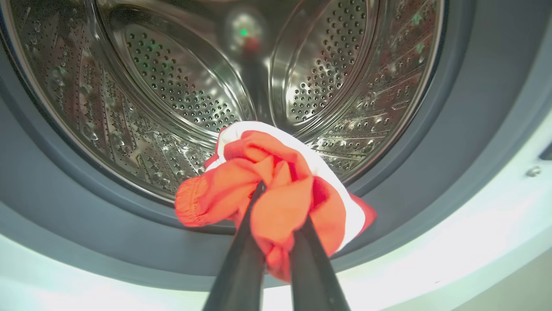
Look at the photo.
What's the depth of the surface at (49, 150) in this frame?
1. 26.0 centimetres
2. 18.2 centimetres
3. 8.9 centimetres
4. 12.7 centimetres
2.
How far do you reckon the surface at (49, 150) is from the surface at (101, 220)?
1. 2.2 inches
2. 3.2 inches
2.
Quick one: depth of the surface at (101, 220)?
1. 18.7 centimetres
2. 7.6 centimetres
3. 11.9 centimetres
1.
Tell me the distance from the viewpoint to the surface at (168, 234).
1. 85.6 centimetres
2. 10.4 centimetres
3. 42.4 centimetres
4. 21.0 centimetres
4.
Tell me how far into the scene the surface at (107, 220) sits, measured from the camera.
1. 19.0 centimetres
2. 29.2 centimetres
1.
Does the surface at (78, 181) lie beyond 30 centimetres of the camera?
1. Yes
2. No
2.
